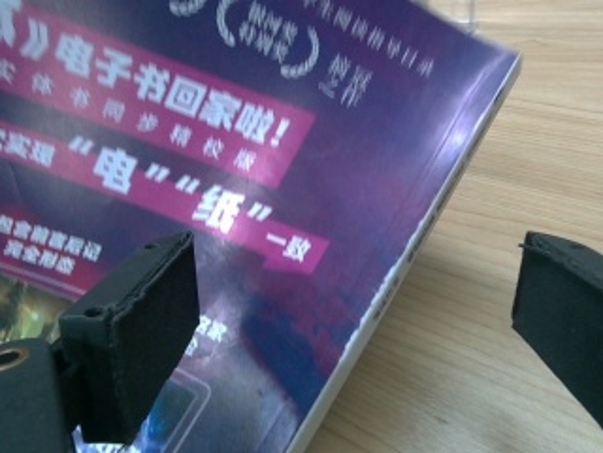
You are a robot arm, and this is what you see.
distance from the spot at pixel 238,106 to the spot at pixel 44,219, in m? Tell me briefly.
Between the spot at pixel 238,106 and the spot at pixel 44,219, the distance is 0.065 metres.
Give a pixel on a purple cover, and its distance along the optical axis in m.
204,142, 0.121 metres
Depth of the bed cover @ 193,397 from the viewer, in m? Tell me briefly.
No bed cover in view, so I can't say.
